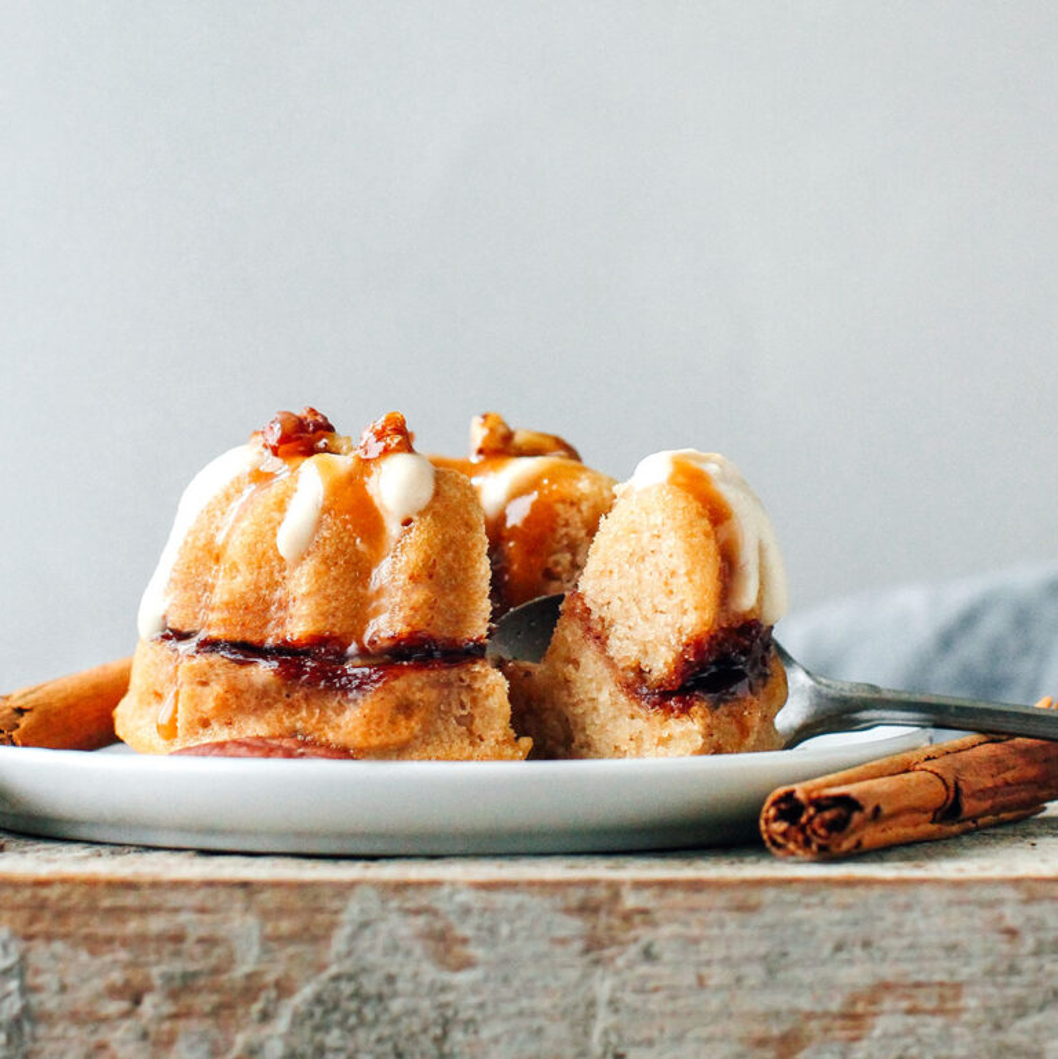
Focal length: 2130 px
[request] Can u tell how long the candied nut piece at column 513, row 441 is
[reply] Based on the photo, the length of the candied nut piece at column 513, row 441 is estimated at 0.024 meters.
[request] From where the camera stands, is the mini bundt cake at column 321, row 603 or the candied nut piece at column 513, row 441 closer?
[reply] Comparing how far the mini bundt cake at column 321, row 603 and the candied nut piece at column 513, row 441 are from the camera, the nearer is the mini bundt cake.
